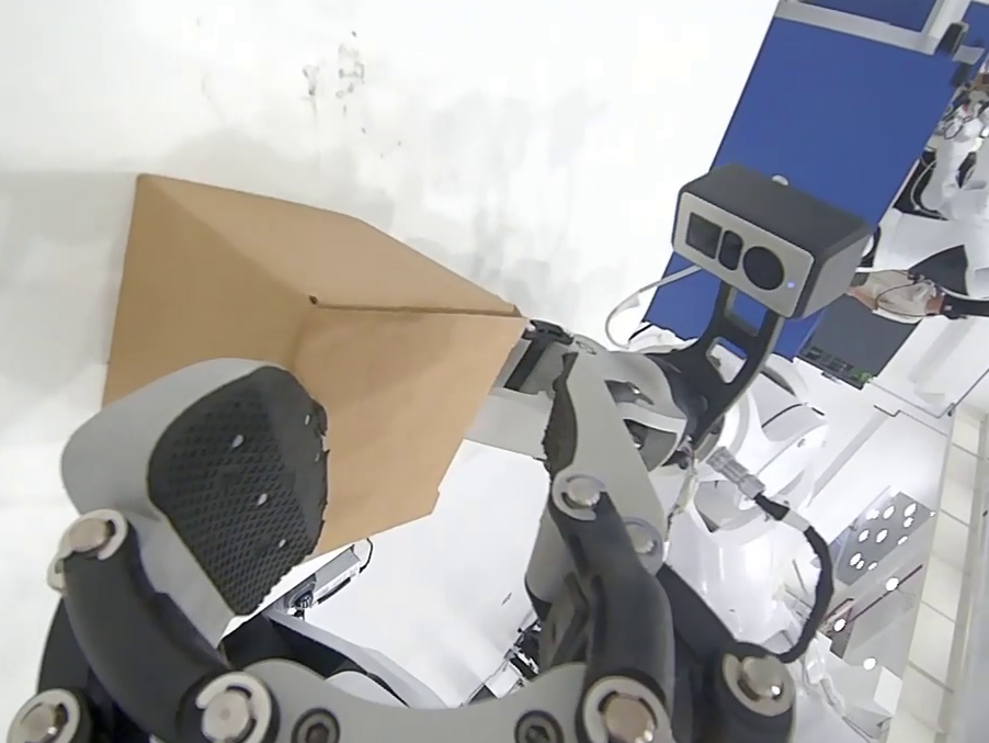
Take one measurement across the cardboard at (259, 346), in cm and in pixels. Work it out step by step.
True size: about 11.3 cm
Edges: (123, 278), (459, 446)
Apparent size = sqrt((459 - 123)^2 + (446 - 278)^2) = 376 px
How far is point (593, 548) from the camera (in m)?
0.080
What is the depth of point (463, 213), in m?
0.251
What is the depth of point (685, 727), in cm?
6.7
